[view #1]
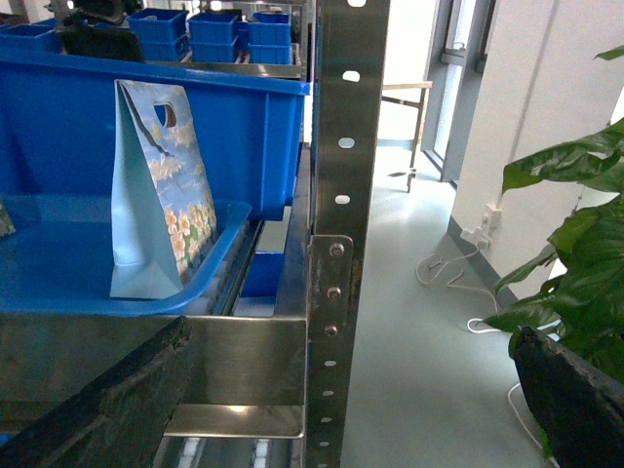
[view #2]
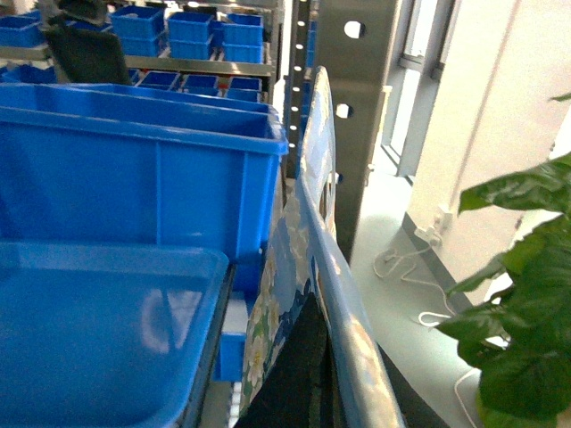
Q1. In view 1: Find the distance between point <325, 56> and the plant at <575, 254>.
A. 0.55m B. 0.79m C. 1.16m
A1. B

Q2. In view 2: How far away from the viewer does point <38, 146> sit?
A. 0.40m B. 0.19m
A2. A

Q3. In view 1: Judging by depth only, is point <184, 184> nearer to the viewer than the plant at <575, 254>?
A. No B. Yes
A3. B

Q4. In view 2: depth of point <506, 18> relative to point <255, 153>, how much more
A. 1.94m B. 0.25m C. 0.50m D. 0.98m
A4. D

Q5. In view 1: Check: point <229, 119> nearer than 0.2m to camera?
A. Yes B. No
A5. B

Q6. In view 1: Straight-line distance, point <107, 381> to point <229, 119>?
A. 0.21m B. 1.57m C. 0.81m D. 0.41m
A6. D

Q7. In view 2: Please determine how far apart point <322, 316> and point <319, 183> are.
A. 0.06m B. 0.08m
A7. A

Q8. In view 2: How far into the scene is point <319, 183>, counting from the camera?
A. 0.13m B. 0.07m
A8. A

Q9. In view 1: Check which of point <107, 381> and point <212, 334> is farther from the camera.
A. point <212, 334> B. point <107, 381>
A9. A

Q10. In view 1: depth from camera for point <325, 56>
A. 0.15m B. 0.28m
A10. B

